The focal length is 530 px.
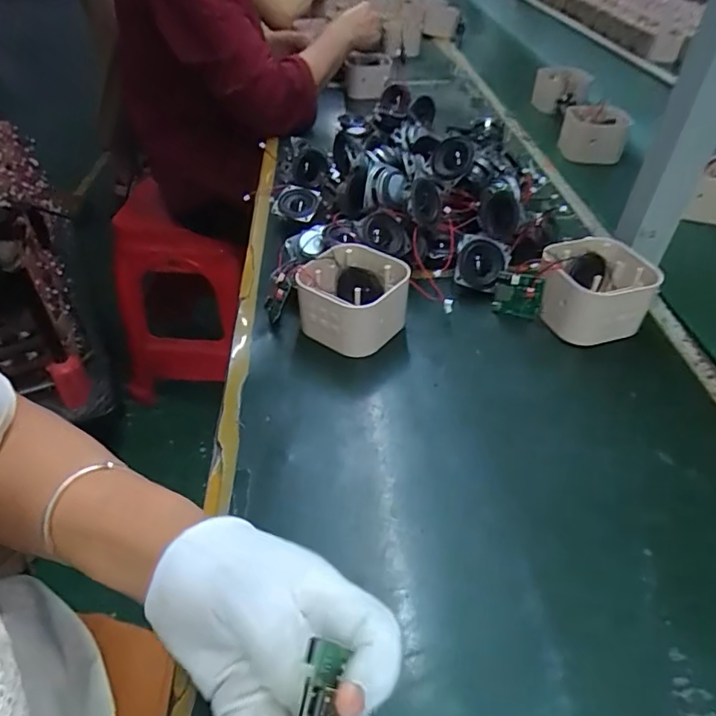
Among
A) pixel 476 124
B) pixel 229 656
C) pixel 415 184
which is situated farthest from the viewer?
pixel 476 124

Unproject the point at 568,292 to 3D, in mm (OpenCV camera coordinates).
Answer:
(189, -59, 481)

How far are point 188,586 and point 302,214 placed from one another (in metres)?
0.47

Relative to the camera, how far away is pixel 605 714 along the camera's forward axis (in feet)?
0.92

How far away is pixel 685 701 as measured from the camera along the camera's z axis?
0.941 ft

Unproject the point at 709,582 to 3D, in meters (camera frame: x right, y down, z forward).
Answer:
(0.221, 0.141, 0.336)

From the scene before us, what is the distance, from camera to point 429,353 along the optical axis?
48.8 cm

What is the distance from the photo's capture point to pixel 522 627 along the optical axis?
31.3cm

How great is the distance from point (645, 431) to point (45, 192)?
1608 millimetres

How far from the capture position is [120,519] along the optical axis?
0.972 feet

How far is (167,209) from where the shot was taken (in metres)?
1.10

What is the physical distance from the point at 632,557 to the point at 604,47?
1.49m

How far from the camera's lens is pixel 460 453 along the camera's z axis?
1.332 feet

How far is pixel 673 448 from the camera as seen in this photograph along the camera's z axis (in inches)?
16.24

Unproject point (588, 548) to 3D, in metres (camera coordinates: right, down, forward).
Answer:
(0.150, 0.124, 0.348)

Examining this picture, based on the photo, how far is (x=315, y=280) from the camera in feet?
1.59

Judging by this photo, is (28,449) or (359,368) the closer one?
(28,449)

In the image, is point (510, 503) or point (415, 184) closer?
point (510, 503)

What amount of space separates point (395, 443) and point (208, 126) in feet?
2.32

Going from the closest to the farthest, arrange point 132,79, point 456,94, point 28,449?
point 28,449
point 132,79
point 456,94

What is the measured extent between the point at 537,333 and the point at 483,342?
0.176ft

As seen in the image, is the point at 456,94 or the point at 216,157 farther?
the point at 456,94

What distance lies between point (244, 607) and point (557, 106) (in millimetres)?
1079
